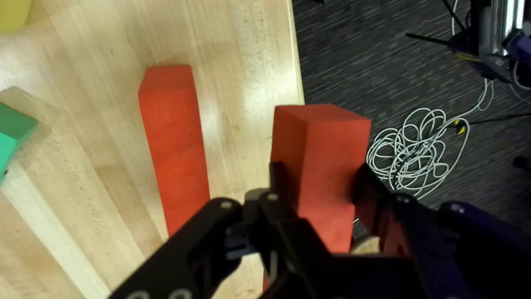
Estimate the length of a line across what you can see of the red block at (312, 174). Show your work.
True size ~ 4.4 cm
Edges: (270, 167), (354, 182)
Apparent size = sqrt((354 - 270)**2 + (182 - 167)**2) = 85 px
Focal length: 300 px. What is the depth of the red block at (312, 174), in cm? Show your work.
Distance = focal length * true size / apparent size = 300 * 4.4 / 85 = 15.5 cm
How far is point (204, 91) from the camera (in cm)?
27.1
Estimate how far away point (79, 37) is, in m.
0.229
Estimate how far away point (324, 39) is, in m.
1.290
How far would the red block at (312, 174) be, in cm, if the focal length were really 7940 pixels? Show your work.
Distance = focal length * true size / apparent size = 7940 * 4.4 / 85 = 411.0 cm
